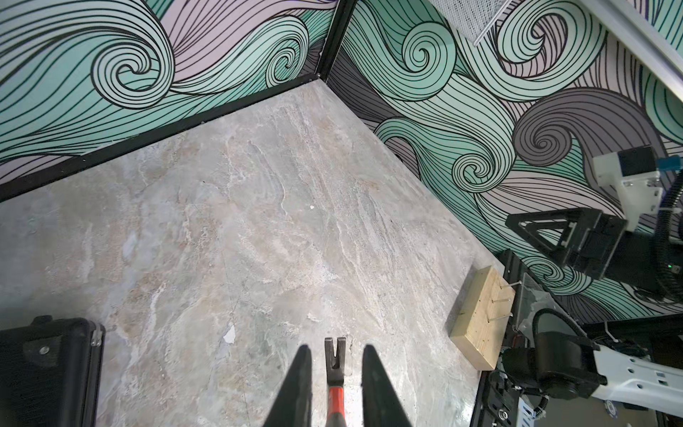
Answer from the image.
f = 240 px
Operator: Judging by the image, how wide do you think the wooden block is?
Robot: The wooden block: about 9.9 centimeters.
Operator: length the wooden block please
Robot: Roughly 20.8 centimeters.
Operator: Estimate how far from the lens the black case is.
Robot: I'd estimate 21.7 centimeters.
